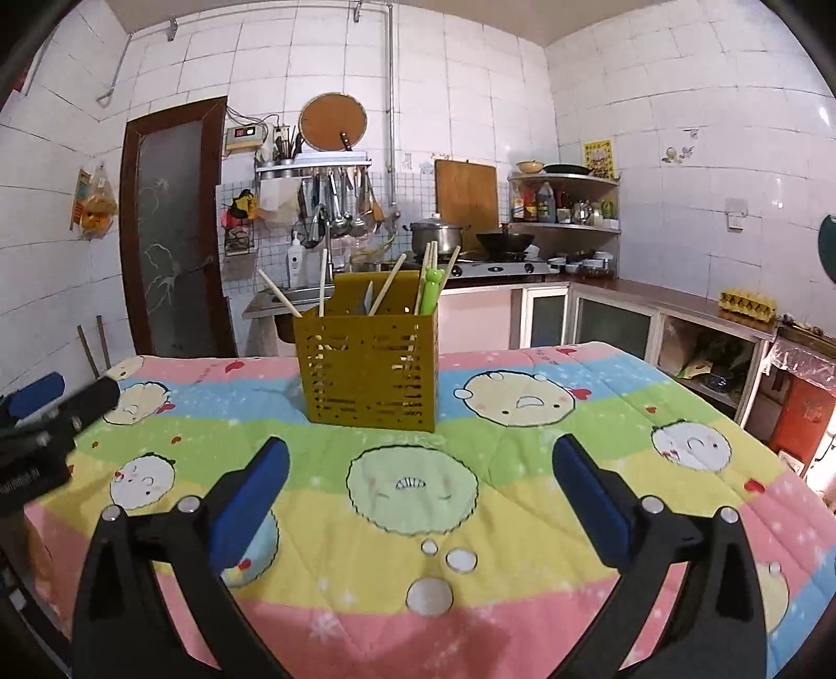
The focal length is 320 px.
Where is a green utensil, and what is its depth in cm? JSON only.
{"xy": [433, 274], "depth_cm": 36.2}
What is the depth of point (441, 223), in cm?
139.6
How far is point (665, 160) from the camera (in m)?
1.233
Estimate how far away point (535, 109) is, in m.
1.830
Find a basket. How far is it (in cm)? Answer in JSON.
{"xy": [370, 371], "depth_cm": 33.5}
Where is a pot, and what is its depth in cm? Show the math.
Location: (428, 230)
Opposite edges: (411, 246), (461, 227)
Size in pixels = √((461 - 411)² + (246 - 227)²) = 53 px
Physical size ≈ 24.8 cm
Depth = focal length × physical size / size in pixels = 320 × 24.8 / 53 = 149.7 cm
